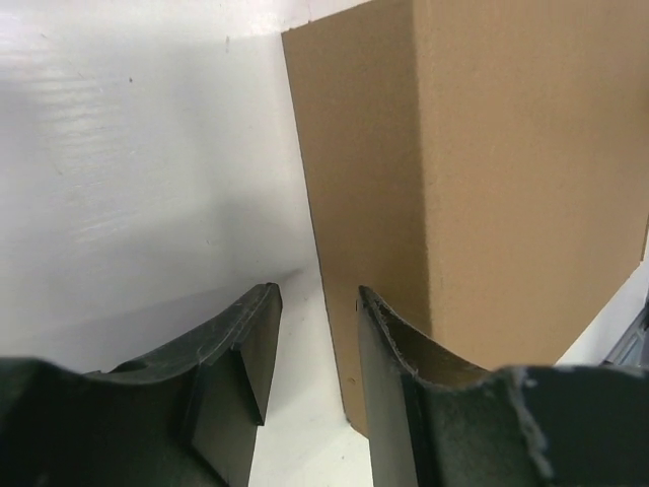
| depth excess of point (531, 277) over the paper box @ (488, 171) (cm) | 4.4 |
| range to point (517, 196) (cm) | 15.3 |
| distance from camera to point (494, 175) (cm) | 13.9 |
| point (543, 213) distance from lens (cm) | 17.3 |
| point (611, 60)/point (421, 205) farther from lens | point (611, 60) |
